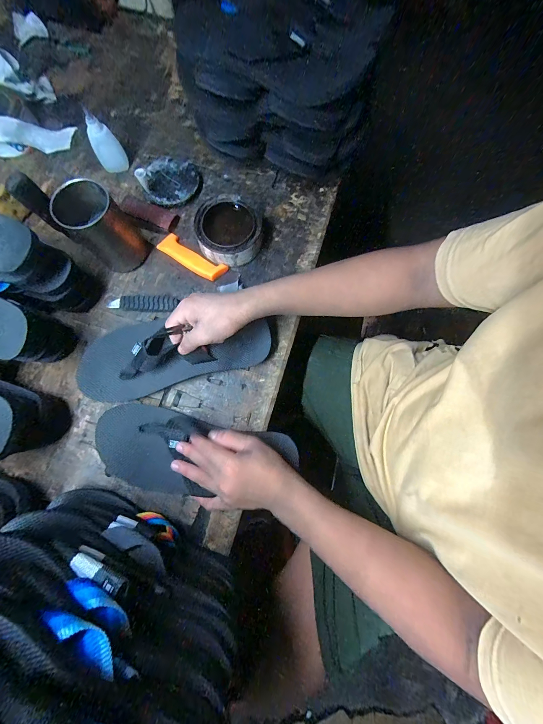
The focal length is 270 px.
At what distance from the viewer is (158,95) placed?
526mm

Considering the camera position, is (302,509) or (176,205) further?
(176,205)

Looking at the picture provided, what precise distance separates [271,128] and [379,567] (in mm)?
629

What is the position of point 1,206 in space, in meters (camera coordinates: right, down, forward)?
(-0.439, -0.253, 0.439)

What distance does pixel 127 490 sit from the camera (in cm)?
39.3

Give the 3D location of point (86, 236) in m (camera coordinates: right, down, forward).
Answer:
(-0.280, -0.190, 0.407)

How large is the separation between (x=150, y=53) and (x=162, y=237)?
41.6 cm

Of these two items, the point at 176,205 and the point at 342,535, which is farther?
the point at 176,205

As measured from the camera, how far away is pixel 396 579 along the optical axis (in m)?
0.281

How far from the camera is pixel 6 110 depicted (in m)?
0.480

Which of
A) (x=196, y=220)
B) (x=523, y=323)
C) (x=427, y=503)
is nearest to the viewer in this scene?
(x=523, y=323)

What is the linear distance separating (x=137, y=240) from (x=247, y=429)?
0.353 metres

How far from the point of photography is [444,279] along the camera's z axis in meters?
0.300

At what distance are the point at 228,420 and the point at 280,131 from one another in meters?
0.472

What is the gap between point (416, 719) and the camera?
0.877ft

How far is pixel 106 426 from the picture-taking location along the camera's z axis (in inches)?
15.56

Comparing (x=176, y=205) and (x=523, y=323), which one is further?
(x=176, y=205)

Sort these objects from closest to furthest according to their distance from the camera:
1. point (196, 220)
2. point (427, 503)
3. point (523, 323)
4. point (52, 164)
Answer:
point (523, 323) < point (427, 503) < point (196, 220) < point (52, 164)

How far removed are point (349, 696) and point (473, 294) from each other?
43.4 centimetres

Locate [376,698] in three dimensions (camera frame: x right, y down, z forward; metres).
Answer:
(0.108, 0.347, 0.277)

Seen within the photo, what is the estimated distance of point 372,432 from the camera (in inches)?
16.44

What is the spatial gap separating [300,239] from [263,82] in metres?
0.213

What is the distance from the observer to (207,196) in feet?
1.612
